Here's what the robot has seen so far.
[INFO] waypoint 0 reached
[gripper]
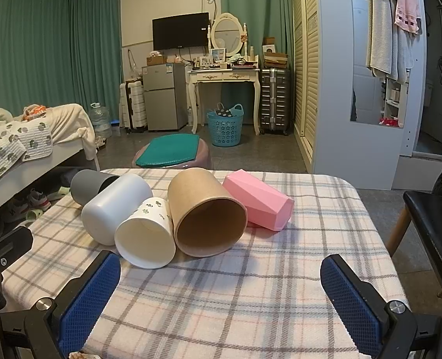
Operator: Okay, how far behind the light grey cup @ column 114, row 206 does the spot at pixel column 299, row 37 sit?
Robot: Depth difference is 168.5 cm.
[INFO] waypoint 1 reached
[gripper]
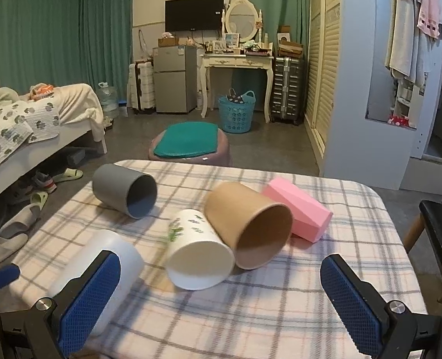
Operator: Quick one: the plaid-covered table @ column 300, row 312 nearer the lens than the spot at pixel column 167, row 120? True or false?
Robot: True
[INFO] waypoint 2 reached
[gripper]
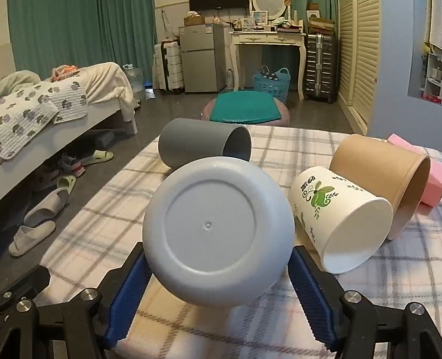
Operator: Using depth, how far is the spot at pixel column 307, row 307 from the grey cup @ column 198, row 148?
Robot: I get 21.1 cm.
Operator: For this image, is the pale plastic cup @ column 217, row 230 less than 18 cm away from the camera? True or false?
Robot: True
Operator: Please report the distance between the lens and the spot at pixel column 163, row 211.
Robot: 10.1 cm from the camera.
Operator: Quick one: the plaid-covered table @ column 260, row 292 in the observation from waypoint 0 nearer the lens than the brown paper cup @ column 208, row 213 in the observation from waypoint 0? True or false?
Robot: True
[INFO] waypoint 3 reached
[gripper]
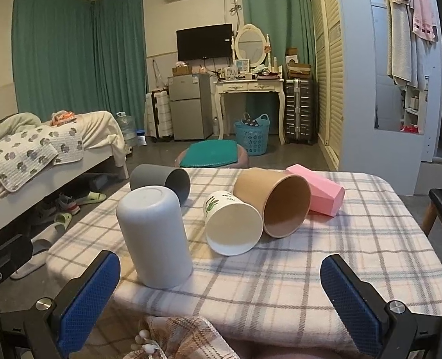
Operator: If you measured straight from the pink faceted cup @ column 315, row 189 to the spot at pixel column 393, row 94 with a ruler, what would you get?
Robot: They're about 130.6 cm apart.
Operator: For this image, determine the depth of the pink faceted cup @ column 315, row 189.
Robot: About 34.3 cm.
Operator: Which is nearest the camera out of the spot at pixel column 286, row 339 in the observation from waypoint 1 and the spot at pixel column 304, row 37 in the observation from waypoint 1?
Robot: The spot at pixel column 286, row 339 in the observation from waypoint 1 is nearer the lens.
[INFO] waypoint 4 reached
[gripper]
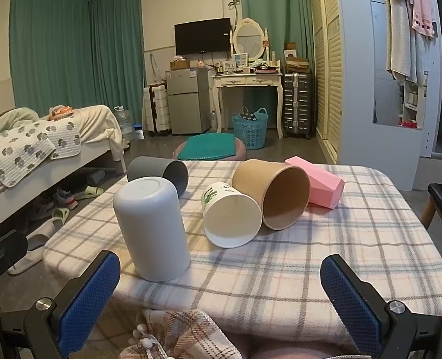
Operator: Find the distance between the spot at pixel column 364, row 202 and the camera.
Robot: Estimated at 35.8 cm.
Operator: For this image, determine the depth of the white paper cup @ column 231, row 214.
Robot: Roughly 28.7 cm from the viewpoint.
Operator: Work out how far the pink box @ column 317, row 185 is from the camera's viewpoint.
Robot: 33.7 cm from the camera.
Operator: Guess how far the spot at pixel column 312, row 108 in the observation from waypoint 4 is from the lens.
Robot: Depth: 239.1 cm.
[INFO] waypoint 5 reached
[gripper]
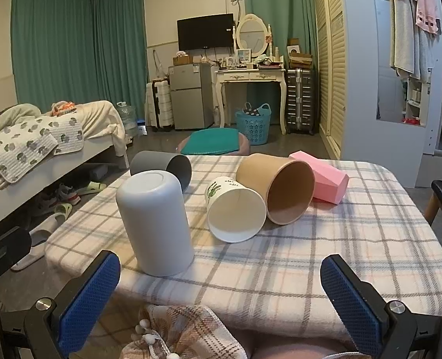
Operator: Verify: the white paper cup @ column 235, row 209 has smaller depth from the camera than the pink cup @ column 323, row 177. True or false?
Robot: True
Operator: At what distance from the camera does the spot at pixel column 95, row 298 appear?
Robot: The spot at pixel column 95, row 298 sits about 7.8 cm away.
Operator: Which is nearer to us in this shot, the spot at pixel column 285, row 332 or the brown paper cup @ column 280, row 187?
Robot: The spot at pixel column 285, row 332 is nearer the lens.
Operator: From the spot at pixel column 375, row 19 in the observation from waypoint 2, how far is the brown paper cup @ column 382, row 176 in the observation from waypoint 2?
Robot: They're about 147.6 cm apart.
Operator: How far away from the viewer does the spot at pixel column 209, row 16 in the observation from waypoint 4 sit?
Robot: Maybe 251.9 cm.
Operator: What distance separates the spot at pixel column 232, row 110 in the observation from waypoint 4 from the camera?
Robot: About 282.3 cm.
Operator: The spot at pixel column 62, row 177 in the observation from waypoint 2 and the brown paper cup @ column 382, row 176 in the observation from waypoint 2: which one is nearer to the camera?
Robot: It's the brown paper cup @ column 382, row 176 in the observation from waypoint 2.
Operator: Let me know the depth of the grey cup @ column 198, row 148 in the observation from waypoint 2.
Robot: Looks like 26.5 cm.
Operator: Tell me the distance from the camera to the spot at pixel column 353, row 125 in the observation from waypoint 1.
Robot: About 122.6 cm from the camera.
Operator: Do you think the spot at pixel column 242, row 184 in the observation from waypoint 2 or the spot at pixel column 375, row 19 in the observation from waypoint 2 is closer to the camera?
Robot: That would be the spot at pixel column 242, row 184 in the observation from waypoint 2.
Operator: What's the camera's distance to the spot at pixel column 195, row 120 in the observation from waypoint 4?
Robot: Depth: 279.5 cm.
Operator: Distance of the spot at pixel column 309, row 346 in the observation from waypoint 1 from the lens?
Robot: Close to 18.6 cm.
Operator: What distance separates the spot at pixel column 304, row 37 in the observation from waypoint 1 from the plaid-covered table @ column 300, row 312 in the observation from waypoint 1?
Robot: roughly 280.3 cm
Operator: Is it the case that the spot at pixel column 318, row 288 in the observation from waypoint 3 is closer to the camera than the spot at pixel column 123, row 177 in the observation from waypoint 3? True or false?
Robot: True
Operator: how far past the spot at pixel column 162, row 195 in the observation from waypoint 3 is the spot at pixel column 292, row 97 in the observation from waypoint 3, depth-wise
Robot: Around 208.3 cm, I think.
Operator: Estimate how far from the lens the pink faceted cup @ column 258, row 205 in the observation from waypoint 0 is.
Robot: I'd say 31.3 cm.
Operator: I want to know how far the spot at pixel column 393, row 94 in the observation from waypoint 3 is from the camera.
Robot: It's 111.9 cm away.
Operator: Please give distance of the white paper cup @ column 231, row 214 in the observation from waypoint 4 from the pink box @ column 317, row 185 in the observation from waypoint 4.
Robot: roughly 14.4 cm
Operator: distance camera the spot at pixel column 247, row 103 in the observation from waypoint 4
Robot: Its depth is about 274.2 cm.
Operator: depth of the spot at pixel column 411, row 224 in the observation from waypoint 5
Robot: Depth: 27.2 cm.
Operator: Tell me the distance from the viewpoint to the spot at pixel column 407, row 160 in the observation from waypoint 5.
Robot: Estimated at 123.1 cm.
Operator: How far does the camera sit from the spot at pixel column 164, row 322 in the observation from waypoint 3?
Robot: About 21.1 cm.
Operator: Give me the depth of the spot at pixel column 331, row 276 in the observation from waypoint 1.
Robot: It's about 9.4 cm away.
